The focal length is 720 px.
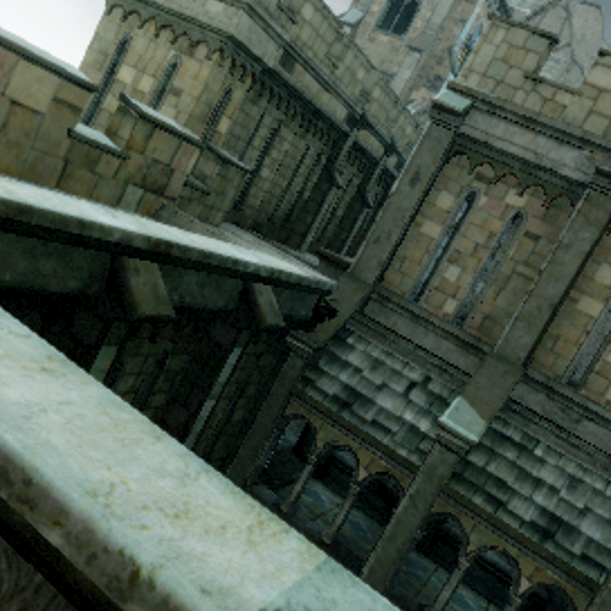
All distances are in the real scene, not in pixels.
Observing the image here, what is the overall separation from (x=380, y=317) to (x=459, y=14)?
2793 cm

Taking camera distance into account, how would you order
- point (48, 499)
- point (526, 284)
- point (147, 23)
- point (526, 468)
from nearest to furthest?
point (48, 499) → point (526, 468) → point (526, 284) → point (147, 23)

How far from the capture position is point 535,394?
13696 millimetres

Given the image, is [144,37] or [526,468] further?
[144,37]

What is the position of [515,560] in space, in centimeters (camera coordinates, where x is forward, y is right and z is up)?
(1265, 348, -428)

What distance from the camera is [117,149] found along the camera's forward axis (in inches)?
483

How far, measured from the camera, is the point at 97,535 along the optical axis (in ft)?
6.67

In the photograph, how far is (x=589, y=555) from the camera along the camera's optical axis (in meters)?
12.1

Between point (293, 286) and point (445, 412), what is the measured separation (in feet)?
11.8

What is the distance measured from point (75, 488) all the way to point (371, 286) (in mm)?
12692

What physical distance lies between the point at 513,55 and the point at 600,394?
21.2 feet

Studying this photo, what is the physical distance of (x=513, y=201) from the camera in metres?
14.1

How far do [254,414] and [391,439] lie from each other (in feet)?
8.75

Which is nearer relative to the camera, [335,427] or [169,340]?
[169,340]

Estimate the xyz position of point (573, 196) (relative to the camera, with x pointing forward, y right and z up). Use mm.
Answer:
(13618, 4824, 2007)

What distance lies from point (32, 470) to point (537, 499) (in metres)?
11.9

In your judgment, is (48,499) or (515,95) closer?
(48,499)

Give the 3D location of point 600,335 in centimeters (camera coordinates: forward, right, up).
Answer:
(3306, 1279, -128)

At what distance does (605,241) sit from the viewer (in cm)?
1347

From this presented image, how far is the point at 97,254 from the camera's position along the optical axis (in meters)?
7.25

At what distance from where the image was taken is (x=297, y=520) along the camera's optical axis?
46.1 ft

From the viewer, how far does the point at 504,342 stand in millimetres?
13706

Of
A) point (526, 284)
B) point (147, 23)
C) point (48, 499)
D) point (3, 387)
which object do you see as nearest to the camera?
point (48, 499)
